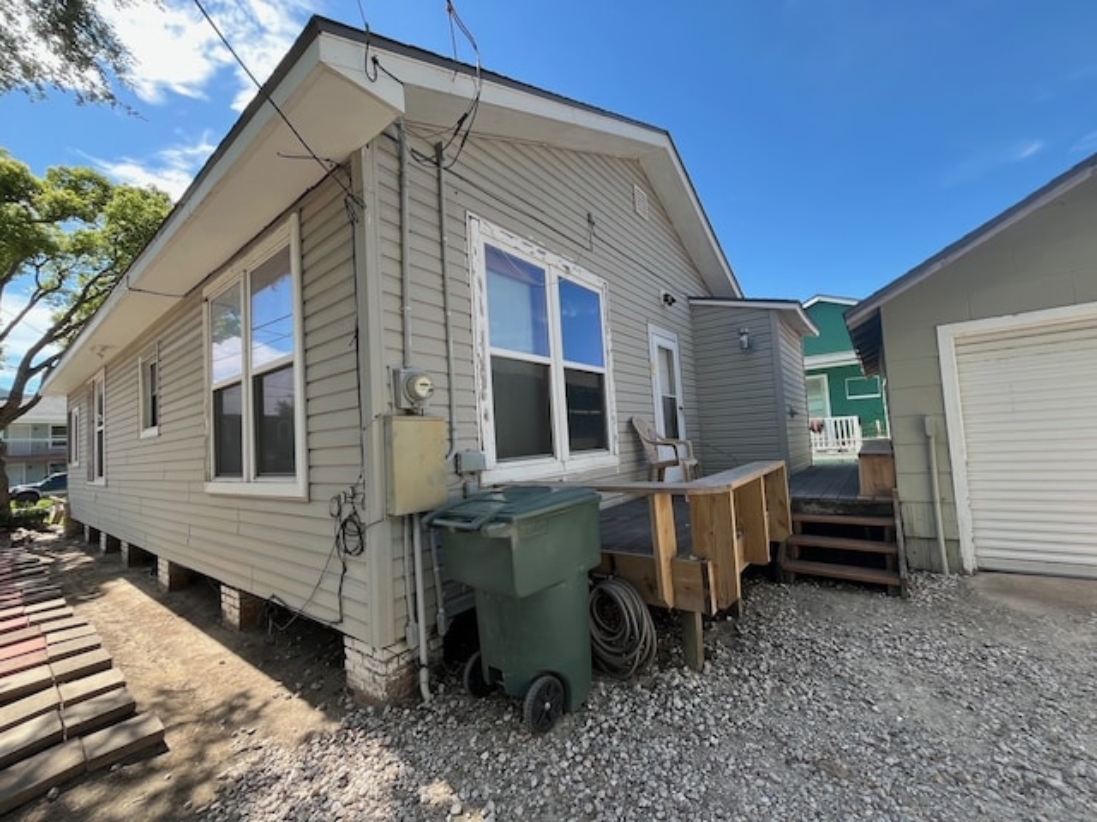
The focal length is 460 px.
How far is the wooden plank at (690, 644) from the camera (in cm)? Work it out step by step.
Edges: (690, 611), (696, 671)
Actual size ≈ 37.8 cm
Apparent size = √((696 - 690)² + (671 - 611)²) = 60 px
Distance from the camera = focal length · actual size / apparent size = 460 · 37.8 / 60 = 289.8 cm
